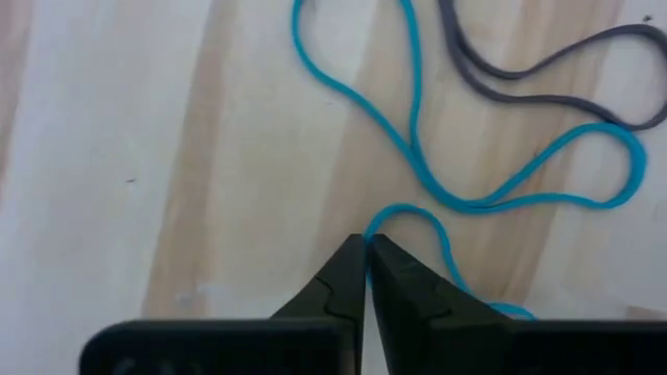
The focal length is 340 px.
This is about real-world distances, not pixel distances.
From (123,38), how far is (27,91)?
33 mm

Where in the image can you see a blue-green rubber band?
(426,178)

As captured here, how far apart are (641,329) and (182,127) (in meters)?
0.108

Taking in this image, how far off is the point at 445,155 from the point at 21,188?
132 mm

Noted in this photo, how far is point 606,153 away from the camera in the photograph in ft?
0.360

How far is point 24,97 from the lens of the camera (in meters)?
0.098

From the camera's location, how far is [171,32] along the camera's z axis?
9.8 cm

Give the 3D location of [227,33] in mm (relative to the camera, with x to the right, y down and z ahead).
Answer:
(-32, -46, 99)

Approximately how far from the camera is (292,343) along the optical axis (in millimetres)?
35

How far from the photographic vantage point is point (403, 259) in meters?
0.085

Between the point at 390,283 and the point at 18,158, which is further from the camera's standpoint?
the point at 18,158

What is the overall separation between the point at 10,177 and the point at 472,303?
0.133 meters

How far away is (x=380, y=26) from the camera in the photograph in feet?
0.334

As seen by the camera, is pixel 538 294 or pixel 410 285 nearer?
pixel 410 285

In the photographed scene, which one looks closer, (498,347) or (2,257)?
(498,347)

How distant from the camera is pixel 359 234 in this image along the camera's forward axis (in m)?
0.106

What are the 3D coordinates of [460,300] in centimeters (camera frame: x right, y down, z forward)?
(2.4, 2.1, 6.4)

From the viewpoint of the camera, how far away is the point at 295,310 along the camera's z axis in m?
0.061
